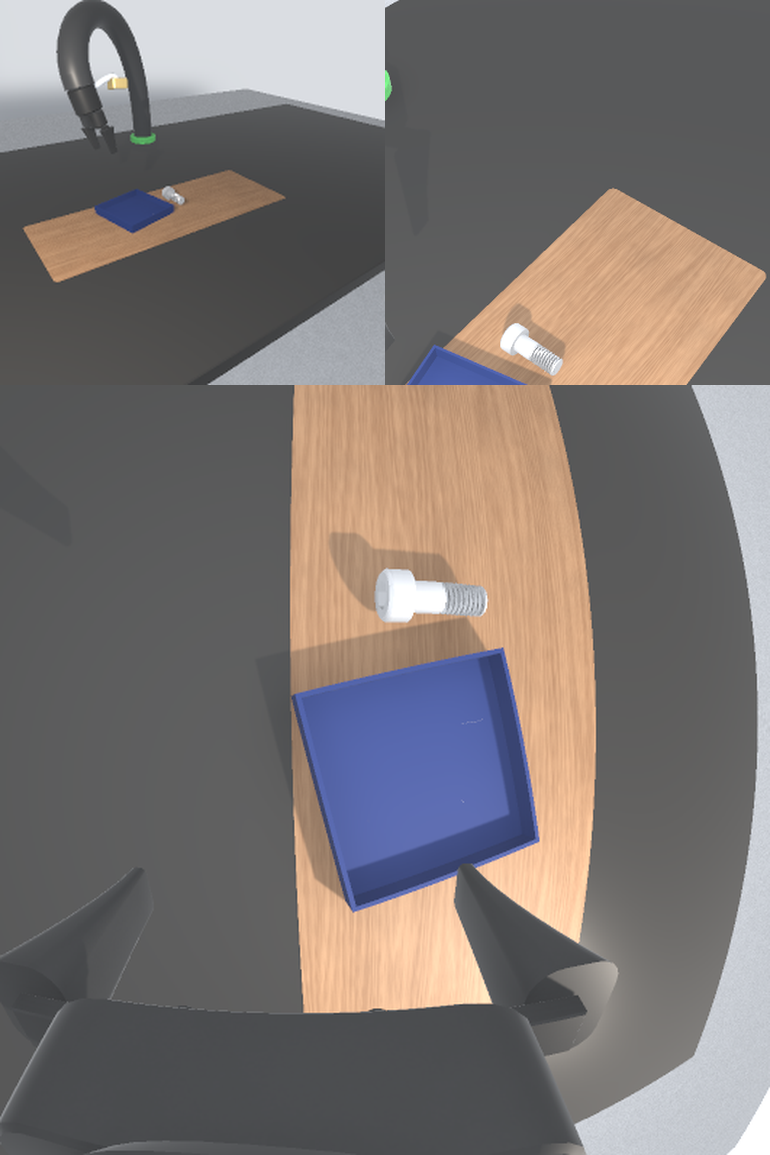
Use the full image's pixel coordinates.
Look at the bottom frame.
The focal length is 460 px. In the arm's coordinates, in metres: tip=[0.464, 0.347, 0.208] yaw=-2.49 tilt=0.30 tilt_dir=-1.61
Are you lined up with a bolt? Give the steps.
Bolt: at (425, 597)
Spot straight below the gripper: (270, 814)
Error right in the image ~ 0.088 m
Error up in the image ~ 0.122 m
Image right, in the arm's axes = (cos(yaw), sin(yaw)) = (cos(-2.49), sin(-2.49)) = (-0.795, -0.606)
Image up, in the arm's axes = (-sin(yaw), cos(yaw)) = (0.606, -0.795)
Move = error right * image right + error up * image up = 0.088 * (-0.795, -0.606) + 0.122 * (0.606, -0.795) = (0.004, -0.150) m
Goal = tip + move = (0.464, 0.347) + (0.004, -0.150) = (0.468, 0.197) m
Distance to move = sqrt(0.004**2 + (-0.150)**2) = 0.150 m
Lined up (within 0.02 m)? 0.150 >= 0.02, so no
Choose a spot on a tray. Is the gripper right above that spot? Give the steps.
Tray: at (418, 774)
Spot straight below the gripper: (270, 814)
Error right in the image ~ 0.089 m
Error up in the image ~ 0.020 m
Image right, in the arm's axes = (cos(yaw), sin(yaw)) = (cos(-2.49), sin(-2.49)) = (-0.795, -0.606)
Image up, in the arm's axes = (-sin(yaw), cos(yaw)) = (0.606, -0.795)
Move = error right * image right + error up * image up = 0.089 * (-0.795, -0.606) + 0.020 * (0.606, -0.795) = (-0.059, -0.070) m
Goal = tip + move = (0.464, 0.347) + (-0.059, -0.070) = (0.405, 0.277) m
Distance to move = sqrt((-0.059)**2 + (-0.070)**2) = 0.092 m
Lined up (within 0.02 m)? 0.092 >= 0.02, so no
